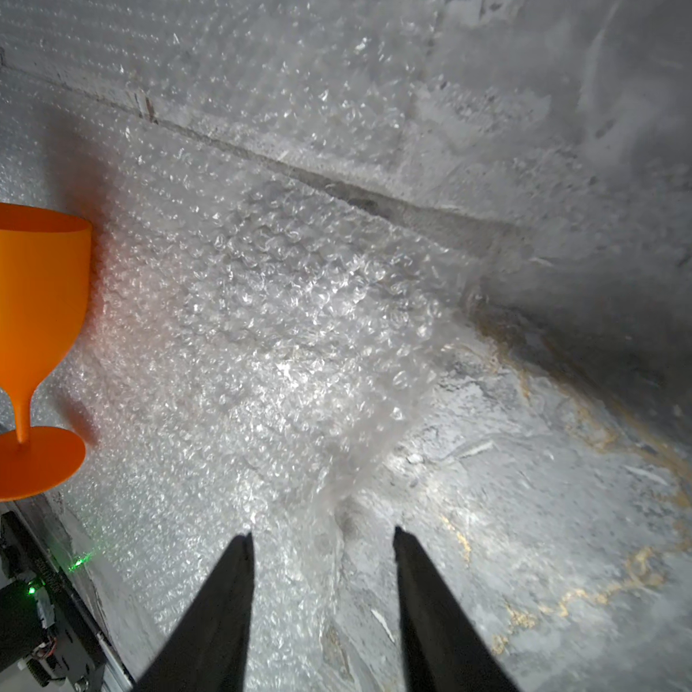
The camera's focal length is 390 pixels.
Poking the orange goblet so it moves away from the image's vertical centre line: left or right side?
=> right
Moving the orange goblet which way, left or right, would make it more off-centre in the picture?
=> left
